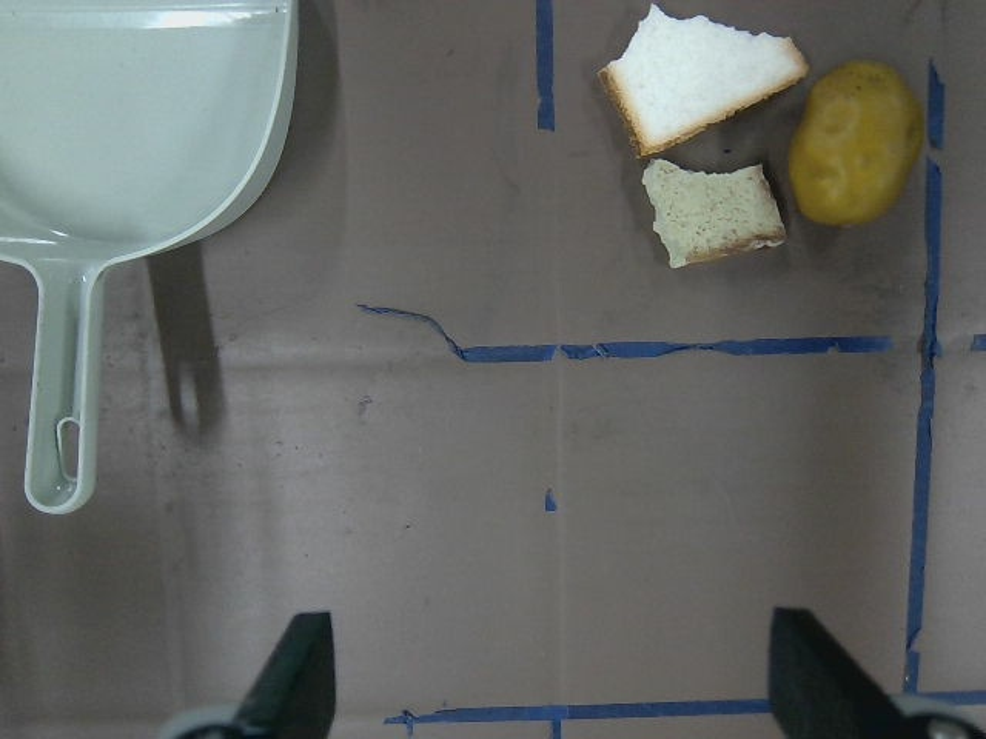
sideways offset the white dustpan vs gripper
Report lengths in millimetres. Reply in plain English.
Answer: Something like 221 millimeters to the left.
How far does the arm still need to advance before the fingertips are even with the white dustpan? Report lengths in millimetres. Reply in plain English.
Answer: Still 286 millimeters.
Along the gripper's own up/down axis, how far is the white dustpan from the gripper's pointing line? Report lengths in millimetres. Reply in plain English.
Answer: 183 millimeters up in the wrist view.
